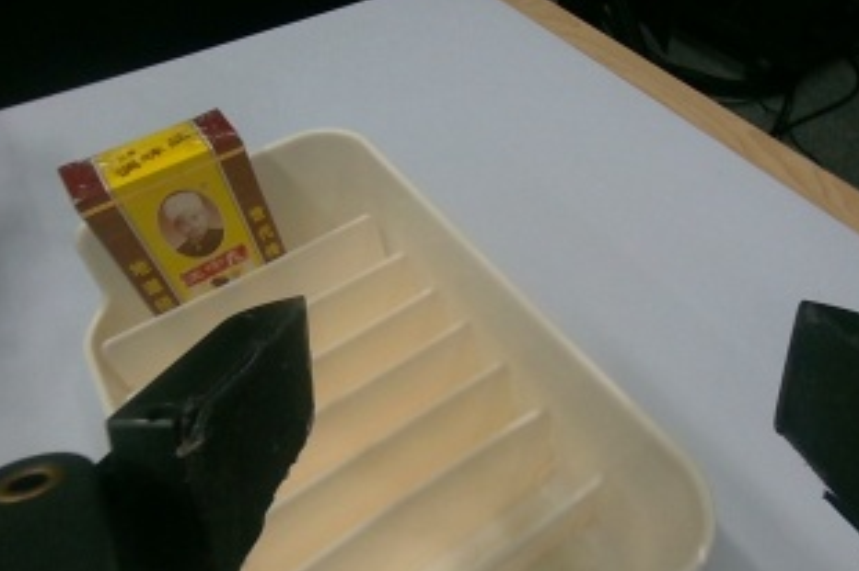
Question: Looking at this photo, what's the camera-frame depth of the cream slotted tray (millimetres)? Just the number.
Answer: 243

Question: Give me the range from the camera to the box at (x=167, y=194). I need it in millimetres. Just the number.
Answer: 213

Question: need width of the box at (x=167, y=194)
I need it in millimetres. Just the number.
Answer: 56

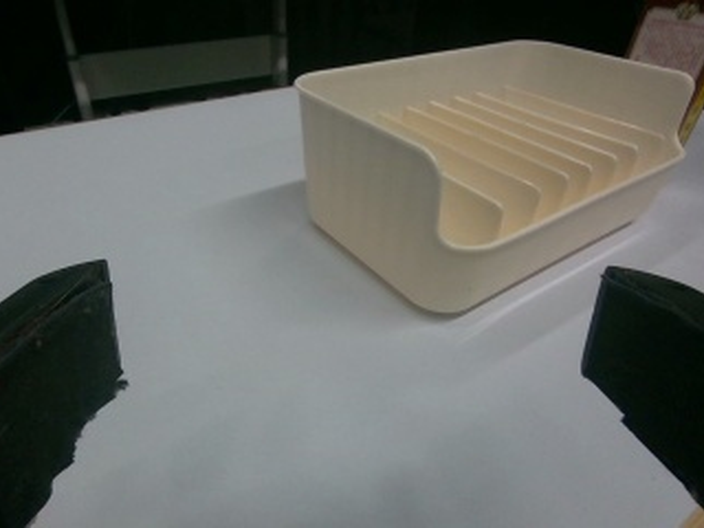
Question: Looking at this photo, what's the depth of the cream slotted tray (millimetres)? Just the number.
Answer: 280

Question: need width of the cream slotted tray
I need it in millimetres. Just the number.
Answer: 243

